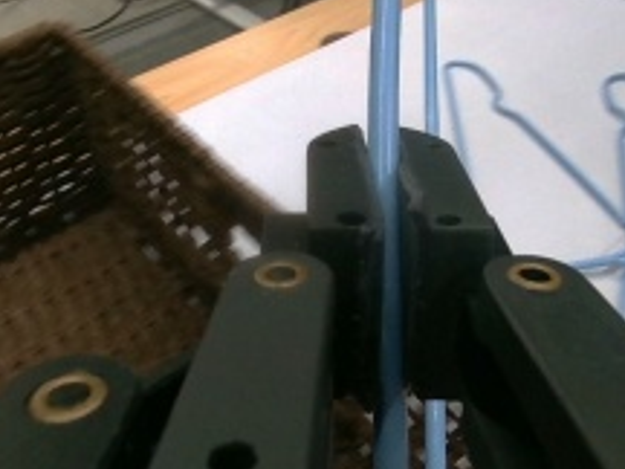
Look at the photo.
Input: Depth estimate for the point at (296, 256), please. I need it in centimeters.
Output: 8.4cm
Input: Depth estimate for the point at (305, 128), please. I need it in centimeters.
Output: 47.4cm
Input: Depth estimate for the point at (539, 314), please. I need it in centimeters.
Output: 7.1cm
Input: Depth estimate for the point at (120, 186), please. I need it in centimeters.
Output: 37.9cm
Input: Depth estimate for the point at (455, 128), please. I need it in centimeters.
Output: 47.4cm
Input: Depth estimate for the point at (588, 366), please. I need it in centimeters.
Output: 6.2cm
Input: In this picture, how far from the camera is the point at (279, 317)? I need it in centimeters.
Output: 7.2cm
